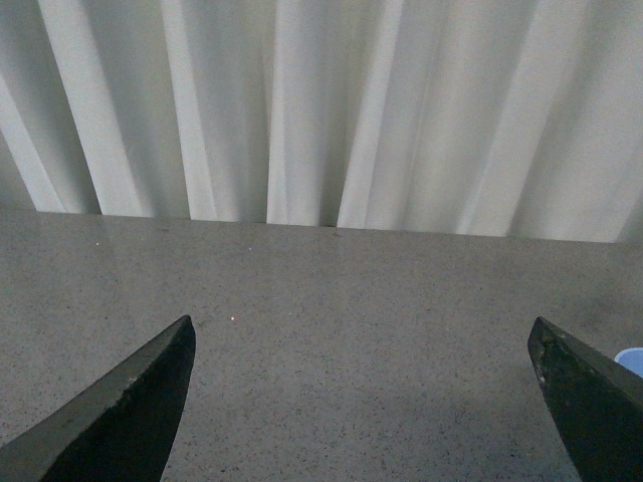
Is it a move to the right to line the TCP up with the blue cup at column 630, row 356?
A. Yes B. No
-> A
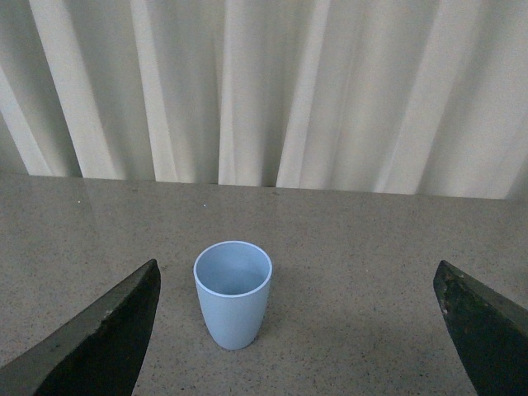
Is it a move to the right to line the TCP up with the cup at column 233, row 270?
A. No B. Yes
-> A
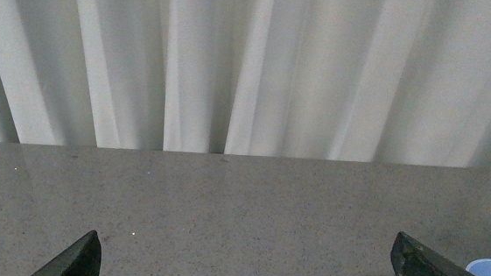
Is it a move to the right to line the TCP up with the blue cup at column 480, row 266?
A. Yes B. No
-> A
